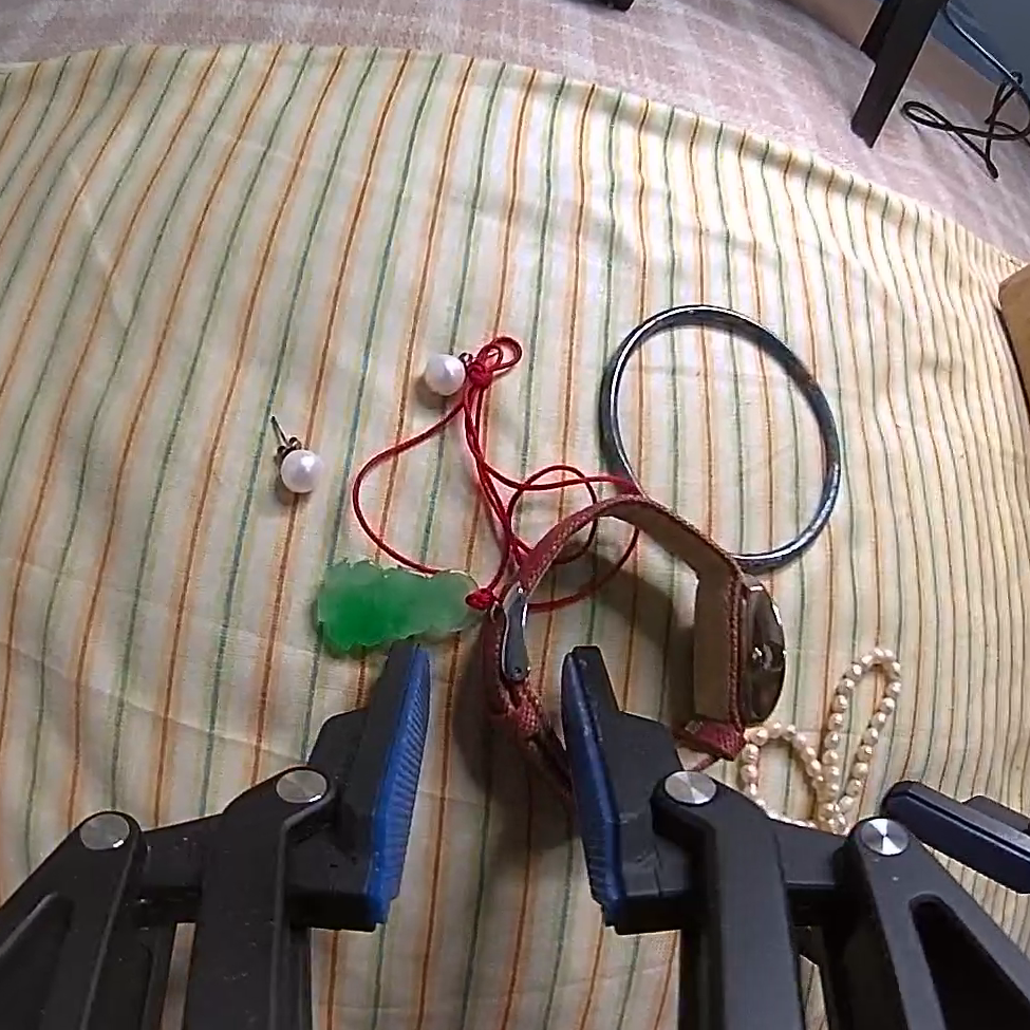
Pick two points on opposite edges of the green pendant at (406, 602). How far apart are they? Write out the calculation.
Physical size ≈ 3.0 cm
Edges: (316, 611), (467, 596)
Size in pixels = √((467 - 316)² + (611 - 596)²) = 152 px
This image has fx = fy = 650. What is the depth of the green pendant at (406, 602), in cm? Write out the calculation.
Depth = focal length × physical size / size in pixels = 650 × 3.0 / 152 = 12.8 cm
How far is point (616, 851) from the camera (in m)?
0.070
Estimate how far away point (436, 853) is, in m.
0.114
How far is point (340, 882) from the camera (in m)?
0.066
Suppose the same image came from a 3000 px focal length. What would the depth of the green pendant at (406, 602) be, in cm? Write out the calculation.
Depth = focal length × physical size / size in pixels = 3000 × 3.0 / 152 = 59.2 cm
